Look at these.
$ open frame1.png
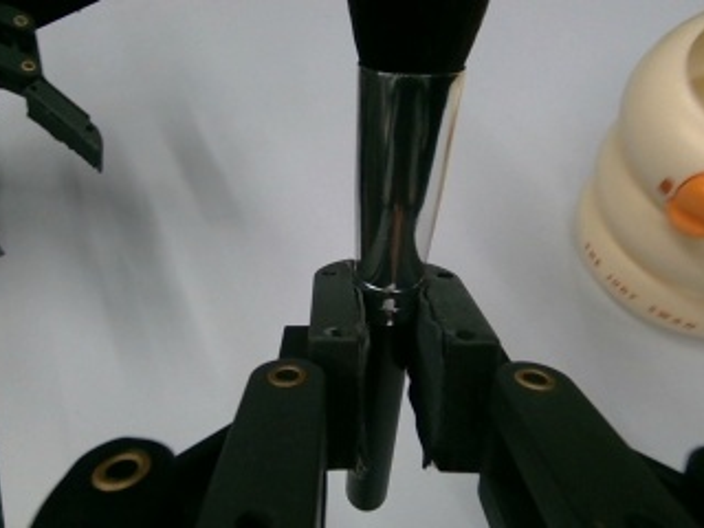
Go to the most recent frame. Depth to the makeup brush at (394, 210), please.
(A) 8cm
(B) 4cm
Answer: (A) 8cm
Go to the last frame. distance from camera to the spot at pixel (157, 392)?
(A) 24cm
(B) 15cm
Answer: (A) 24cm
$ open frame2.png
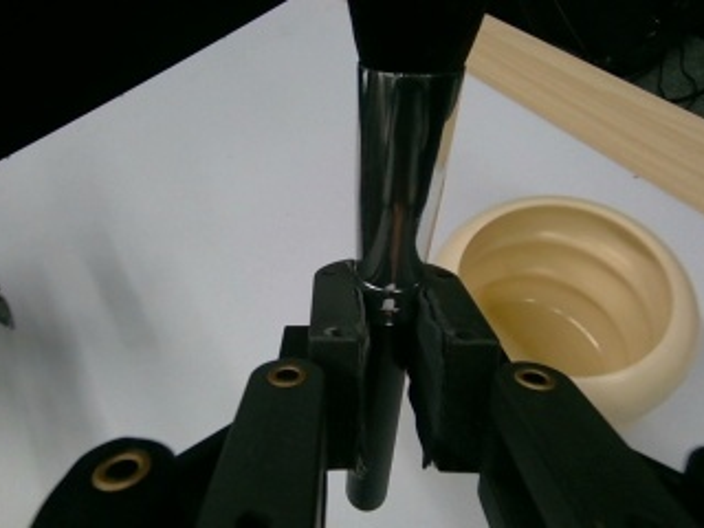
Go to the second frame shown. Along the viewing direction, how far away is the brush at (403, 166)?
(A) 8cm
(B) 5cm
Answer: (A) 8cm
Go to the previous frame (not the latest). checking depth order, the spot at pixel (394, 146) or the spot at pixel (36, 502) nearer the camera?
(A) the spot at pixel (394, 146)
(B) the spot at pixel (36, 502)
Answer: (A) the spot at pixel (394, 146)
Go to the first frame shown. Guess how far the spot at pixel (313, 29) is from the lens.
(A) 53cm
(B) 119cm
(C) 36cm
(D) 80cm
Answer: (C) 36cm
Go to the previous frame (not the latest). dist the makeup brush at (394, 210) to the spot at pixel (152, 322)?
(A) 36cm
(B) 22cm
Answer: (B) 22cm
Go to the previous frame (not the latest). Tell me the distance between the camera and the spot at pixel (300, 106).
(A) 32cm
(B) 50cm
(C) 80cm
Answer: (A) 32cm
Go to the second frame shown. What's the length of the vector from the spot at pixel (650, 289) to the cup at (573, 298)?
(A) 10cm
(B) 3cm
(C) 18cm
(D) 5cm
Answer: (D) 5cm
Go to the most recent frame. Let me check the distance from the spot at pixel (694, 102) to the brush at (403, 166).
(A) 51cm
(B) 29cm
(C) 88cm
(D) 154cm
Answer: (D) 154cm
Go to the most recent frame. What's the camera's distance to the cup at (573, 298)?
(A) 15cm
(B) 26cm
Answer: (B) 26cm
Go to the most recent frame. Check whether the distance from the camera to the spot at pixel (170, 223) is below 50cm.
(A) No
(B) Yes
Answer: (B) Yes
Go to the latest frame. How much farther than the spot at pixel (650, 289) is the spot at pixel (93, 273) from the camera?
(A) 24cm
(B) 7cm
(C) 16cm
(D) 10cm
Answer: (C) 16cm
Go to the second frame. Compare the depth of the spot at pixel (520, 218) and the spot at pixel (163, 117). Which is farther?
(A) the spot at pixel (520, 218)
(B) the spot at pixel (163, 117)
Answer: (B) the spot at pixel (163, 117)
